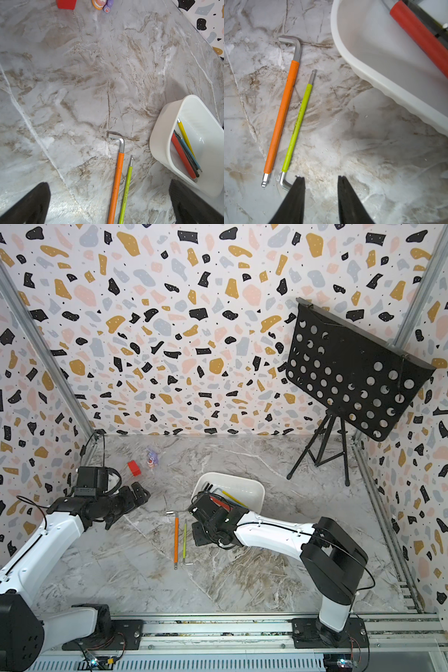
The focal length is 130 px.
<question>how much do we translate the arm in the plane perpendicular to the gripper's axis to target the storage box located at [378, 73]</question>
<answer>Right 4.2 cm; up 6.9 cm.</answer>
<question>How far is the storage box located at [378, 73] beyond where the jaws currently end, along the gripper axis?</question>
<answer>3.4 cm.</answer>
